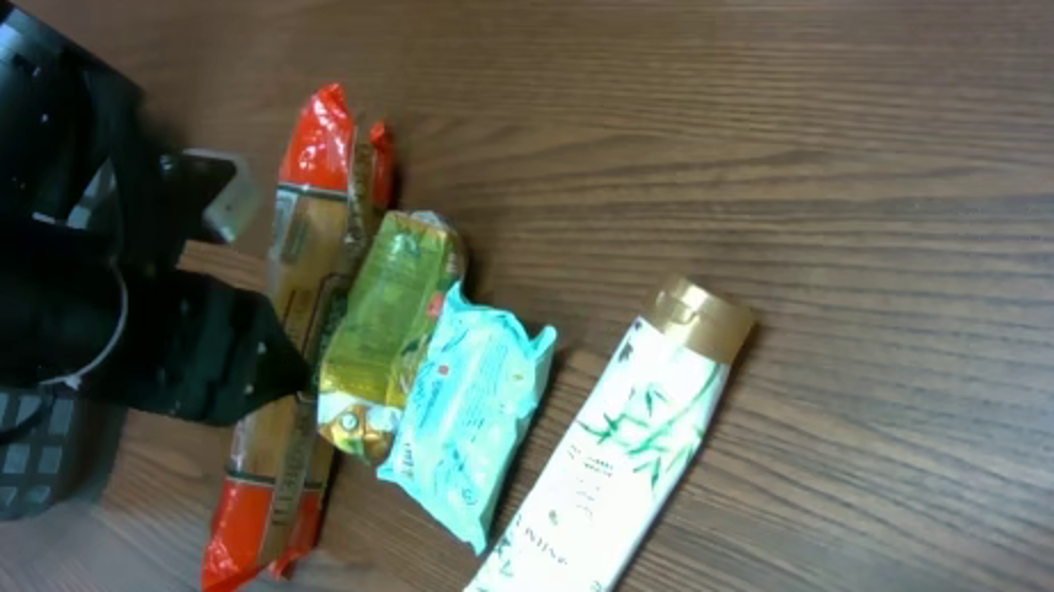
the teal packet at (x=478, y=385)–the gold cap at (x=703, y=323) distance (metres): 0.136
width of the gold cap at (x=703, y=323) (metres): 0.025
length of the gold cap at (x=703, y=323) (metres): 0.043
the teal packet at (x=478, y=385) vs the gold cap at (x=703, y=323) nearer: gold cap
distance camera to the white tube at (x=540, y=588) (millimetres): 364
